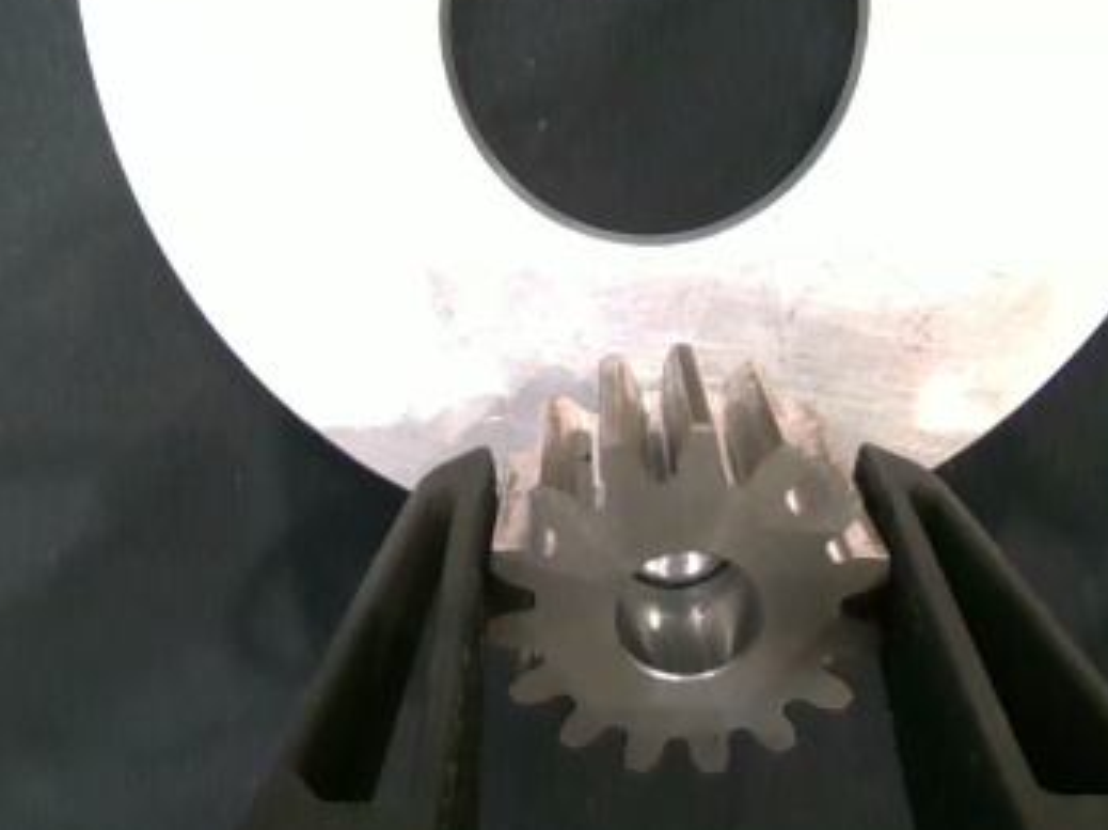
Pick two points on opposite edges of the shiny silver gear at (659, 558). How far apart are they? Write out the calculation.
Actual size: about 3.6 cm
Edge pixels: (501, 522), (842, 600)
Size in the image = sqrt((842 - 501)^2 + (600 - 522)^2) = 350 px
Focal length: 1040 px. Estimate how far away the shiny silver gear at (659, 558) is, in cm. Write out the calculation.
Distance from the camera = focal length * actual size / size in the image = 1040 * 3.6 / 350 = 10.7 cm
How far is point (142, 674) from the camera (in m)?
0.182
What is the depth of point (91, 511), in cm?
16.8
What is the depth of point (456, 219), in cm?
13.9
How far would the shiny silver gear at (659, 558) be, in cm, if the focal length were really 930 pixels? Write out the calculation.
Distance from the camera = focal length * actual size / size in the image = 930 * 3.6 / 350 = 9.6 cm
